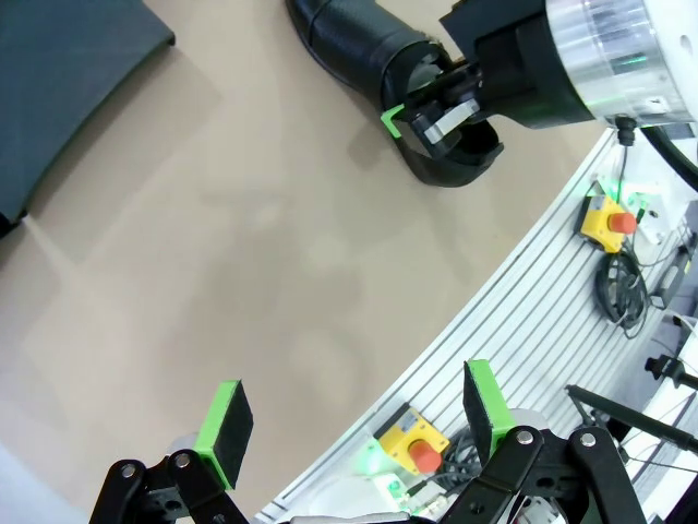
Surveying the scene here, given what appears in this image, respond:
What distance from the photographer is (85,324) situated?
32.8cm

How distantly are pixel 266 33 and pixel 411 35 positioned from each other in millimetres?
147

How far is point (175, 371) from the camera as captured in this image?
0.356 m

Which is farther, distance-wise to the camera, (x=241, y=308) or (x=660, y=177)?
(x=660, y=177)

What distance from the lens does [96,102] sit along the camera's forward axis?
0.834 feet

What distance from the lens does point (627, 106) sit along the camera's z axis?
0.441ft

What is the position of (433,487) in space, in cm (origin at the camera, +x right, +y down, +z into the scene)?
(13.5, 35.8, 57.0)

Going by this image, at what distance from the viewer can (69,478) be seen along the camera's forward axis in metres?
0.333

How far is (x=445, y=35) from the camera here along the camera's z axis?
382 millimetres

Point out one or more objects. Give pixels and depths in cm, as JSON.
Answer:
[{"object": "shoe", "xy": [372, 56], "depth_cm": 29.3}, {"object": "stand", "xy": [65, 86], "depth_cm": 23.9}]

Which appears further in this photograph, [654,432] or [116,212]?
[654,432]

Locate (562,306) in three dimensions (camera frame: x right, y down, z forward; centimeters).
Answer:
(37.5, 6.8, 63.5)

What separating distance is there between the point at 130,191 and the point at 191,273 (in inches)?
3.86

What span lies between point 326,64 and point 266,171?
0.116 metres

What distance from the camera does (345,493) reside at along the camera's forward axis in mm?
546

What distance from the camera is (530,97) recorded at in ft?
0.553

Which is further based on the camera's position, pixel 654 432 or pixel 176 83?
pixel 654 432

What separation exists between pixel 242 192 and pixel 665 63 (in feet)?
1.099
